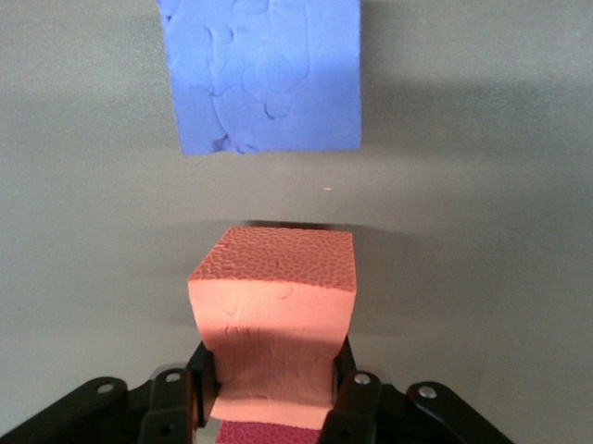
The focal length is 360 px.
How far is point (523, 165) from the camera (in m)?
0.171
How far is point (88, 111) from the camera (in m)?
0.180
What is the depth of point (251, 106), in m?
0.117
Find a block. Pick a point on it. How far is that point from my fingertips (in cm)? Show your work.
Where the fingertips would meet: pixel (276, 361), depth ≈ 16.4 cm
Block: pixel (264, 71), depth ≈ 11.3 cm
Forward = object depth - fingertip depth = 11.3 - 16.4 = -5.1 cm
Right of the fingertips ≈ -0.1 cm
Down from the fingertips ≈ -11.1 cm
Total distance = sqrt(forward^2 + right^2 + down^2) = sqrt((-5.1)^2 + (-0.1)^2 + (-11.1)^2) = 12.2 cm
